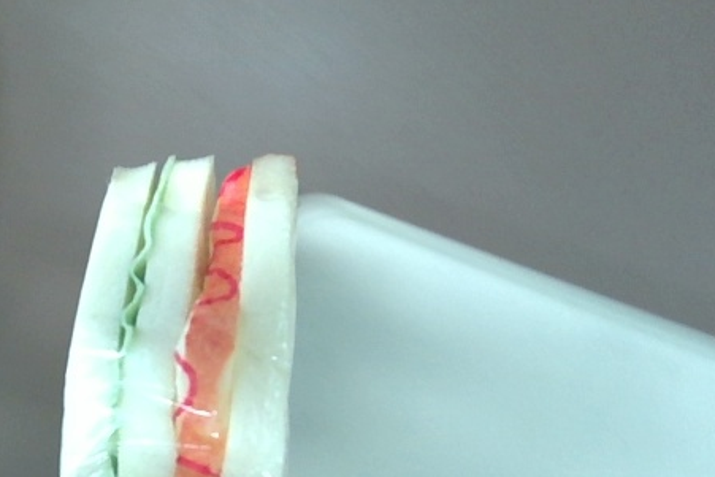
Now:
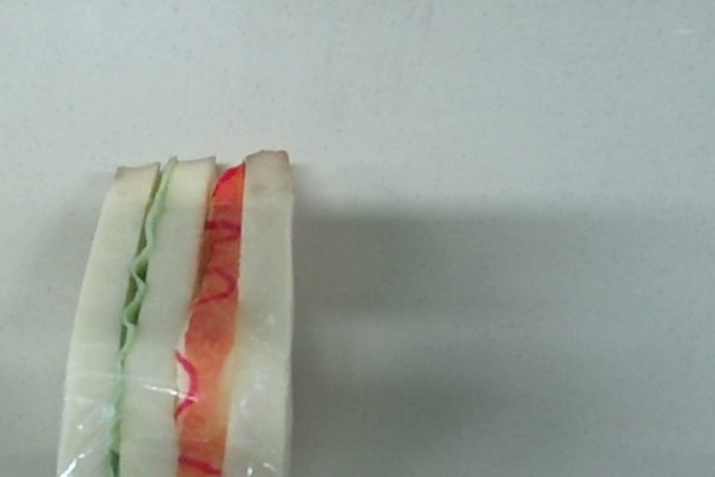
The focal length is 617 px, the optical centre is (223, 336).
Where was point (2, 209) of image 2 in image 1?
[430, 383]
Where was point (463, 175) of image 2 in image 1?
[668, 444]
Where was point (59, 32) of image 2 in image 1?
[503, 316]
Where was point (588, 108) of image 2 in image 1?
out of view
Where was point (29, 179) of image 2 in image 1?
[452, 374]
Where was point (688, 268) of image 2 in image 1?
out of view
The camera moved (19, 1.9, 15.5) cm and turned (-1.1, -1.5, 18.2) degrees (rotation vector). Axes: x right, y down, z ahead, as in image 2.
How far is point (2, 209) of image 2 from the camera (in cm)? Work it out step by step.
Same point in image 1: (430, 383)
Lens distortion: small
With the camera's turn undone = (430, 383) rotated by (1.1, 1.5, -18.2) degrees = (450, 302)
Shift in x = 450 - 2 = 448 px
Pixels from centre = 450 - 223 = 227 px
Depth = (focal length * move right - pixels from centre * move ahead) / shift = (617 * 19 - 227 * 15.5) / 448 = (11723 - 3518.5) / 448 = 8204.5 / 448 = 18.3 cm
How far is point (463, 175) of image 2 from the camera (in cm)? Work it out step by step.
Same point in image 1: (668, 444)
Lens distortion: small
With the camera's turn undone = (668, 444) rotated by (1.1, 1.5, -18.2) degrees = (702, 285)
Shift in x = 702 - 463 = 239 px
Pixels from centre = 702 - 223 = 479 px
Depth = (focal length * move right - pixels from centre * move ahead) / shift = (617 * 19 - 479 * 15.5) / 239 = (11723 - 7424.5) / 239 = 4298.5 / 239 = 18.0 cm
